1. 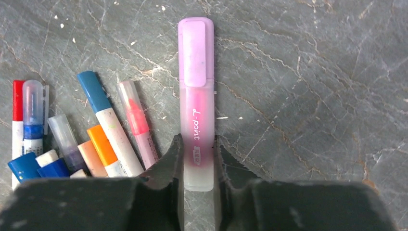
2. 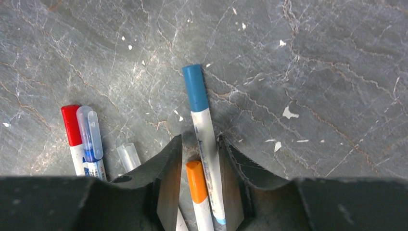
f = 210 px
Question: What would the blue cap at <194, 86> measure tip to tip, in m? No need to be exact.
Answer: Roughly 0.03 metres

